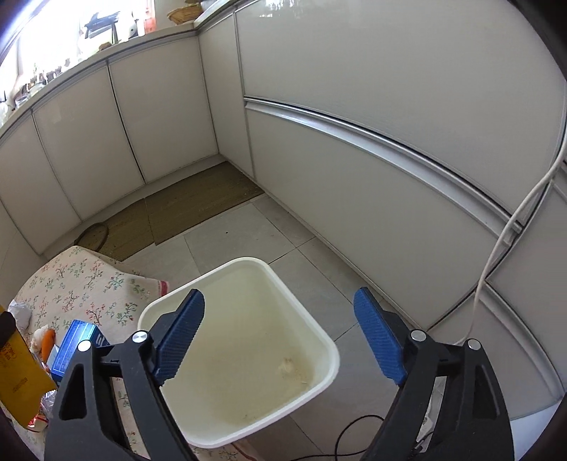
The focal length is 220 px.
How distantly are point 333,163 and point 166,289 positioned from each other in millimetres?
424

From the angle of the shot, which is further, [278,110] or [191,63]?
[191,63]

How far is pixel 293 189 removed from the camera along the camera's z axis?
59.6cm

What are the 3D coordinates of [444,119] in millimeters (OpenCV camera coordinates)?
(205, -143, 185)

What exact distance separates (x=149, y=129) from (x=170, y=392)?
957 millimetres

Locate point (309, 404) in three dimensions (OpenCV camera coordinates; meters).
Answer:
(0.067, 0.379, 0.377)

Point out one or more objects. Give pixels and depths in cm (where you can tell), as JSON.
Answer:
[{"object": "bin", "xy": [248, 262], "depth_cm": 32.3}, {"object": "white cable", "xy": [496, 248]}, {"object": "yellow wrapper", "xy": [18, 376]}]

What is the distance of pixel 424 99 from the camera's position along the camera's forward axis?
0.193 metres

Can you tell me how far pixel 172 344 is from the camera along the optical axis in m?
0.071

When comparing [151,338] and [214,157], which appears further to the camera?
[214,157]

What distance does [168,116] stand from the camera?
2.522 ft

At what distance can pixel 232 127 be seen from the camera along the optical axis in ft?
2.466

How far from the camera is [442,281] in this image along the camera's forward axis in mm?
289

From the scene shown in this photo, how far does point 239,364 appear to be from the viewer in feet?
1.268

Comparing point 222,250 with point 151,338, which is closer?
point 151,338

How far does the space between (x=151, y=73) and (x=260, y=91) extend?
0.564 metres

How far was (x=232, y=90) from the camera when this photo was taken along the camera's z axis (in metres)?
0.606

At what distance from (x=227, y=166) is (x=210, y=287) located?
2.932ft
